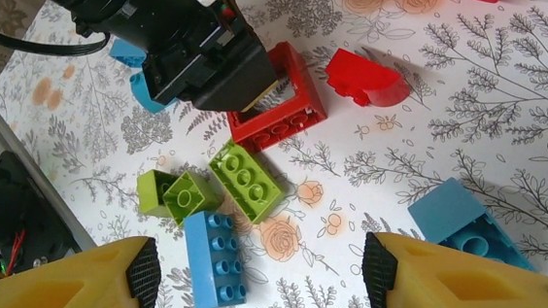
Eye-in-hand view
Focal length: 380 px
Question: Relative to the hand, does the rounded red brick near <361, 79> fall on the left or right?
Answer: Right.

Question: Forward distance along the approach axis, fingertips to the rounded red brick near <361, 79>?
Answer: 156 millimetres.

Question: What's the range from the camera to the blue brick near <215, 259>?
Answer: 255 millimetres.

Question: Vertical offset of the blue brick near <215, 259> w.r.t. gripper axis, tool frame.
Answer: Down by 129 millimetres.

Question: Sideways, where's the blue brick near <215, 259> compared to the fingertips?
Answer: Left by 28 millimetres.

